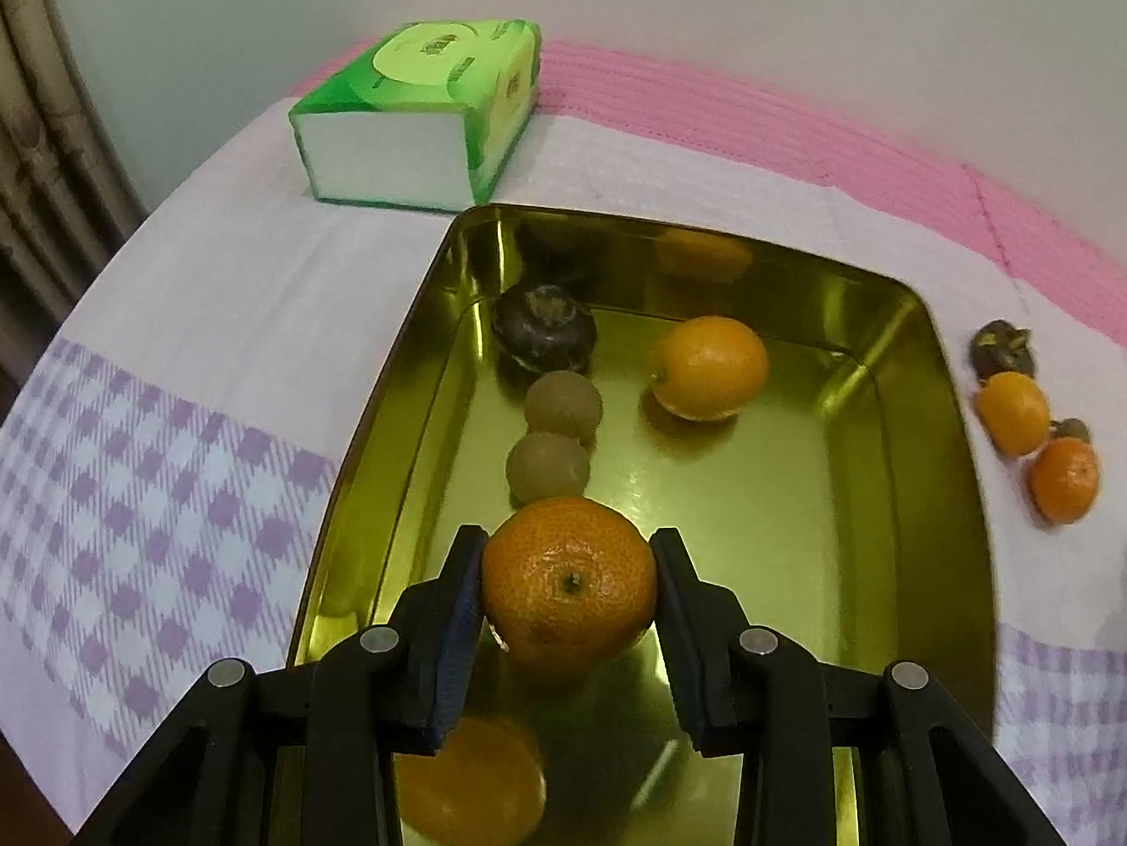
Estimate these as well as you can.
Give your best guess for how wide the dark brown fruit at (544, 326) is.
3.6 cm
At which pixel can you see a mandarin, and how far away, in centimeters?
(569, 594), 9.4 cm
